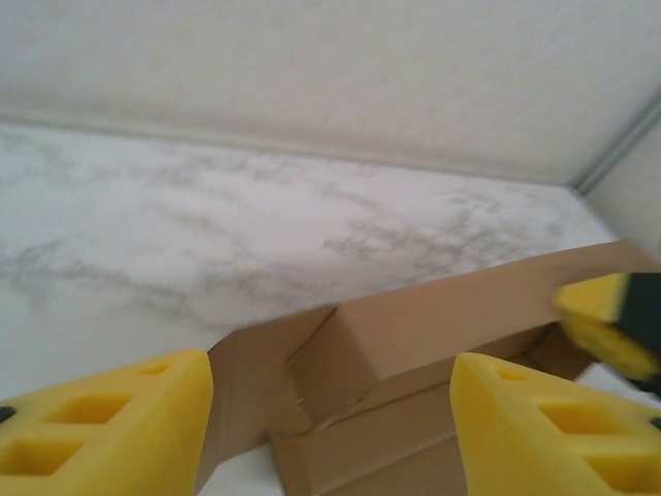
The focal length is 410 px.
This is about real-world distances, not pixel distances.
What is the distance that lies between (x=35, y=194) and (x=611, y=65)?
794 millimetres

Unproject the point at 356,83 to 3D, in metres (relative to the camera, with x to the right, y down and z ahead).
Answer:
(0.038, -0.221, 0.547)

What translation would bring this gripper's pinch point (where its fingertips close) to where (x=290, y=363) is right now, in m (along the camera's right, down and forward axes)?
(-0.023, 0.038, 0.139)

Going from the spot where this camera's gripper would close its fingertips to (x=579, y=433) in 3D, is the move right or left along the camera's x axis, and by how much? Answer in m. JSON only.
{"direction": "right", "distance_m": 0.043}

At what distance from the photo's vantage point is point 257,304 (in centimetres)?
39.2

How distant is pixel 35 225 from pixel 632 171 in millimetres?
914

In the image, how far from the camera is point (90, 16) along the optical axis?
41.9cm

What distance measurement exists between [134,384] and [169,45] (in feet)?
1.589

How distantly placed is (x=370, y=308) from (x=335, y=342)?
0.026 meters

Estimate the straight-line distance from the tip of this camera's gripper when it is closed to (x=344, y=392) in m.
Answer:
0.121

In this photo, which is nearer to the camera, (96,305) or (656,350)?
(656,350)

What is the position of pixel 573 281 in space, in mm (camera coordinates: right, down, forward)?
(170, 25, 279)

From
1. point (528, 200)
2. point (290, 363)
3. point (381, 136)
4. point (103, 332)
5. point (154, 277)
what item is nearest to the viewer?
point (290, 363)

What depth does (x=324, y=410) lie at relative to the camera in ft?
0.719

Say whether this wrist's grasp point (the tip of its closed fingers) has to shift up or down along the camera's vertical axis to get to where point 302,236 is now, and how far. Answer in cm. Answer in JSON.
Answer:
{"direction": "up", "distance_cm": 4.2}

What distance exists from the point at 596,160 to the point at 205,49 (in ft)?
2.417

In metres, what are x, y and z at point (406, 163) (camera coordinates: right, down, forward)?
(0.126, -0.134, 0.659)

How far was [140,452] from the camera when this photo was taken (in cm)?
6.3

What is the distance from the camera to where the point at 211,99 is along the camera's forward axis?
0.521 m

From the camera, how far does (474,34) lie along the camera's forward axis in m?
0.527

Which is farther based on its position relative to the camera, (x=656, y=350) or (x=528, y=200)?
(x=528, y=200)

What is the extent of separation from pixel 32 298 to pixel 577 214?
800mm

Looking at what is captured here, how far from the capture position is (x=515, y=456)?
0.064 meters

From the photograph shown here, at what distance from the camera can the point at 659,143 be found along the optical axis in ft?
2.283

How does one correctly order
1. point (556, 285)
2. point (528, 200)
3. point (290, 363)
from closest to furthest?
point (290, 363), point (556, 285), point (528, 200)

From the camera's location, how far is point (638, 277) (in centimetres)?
23.6

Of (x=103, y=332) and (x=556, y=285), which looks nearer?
(x=556, y=285)
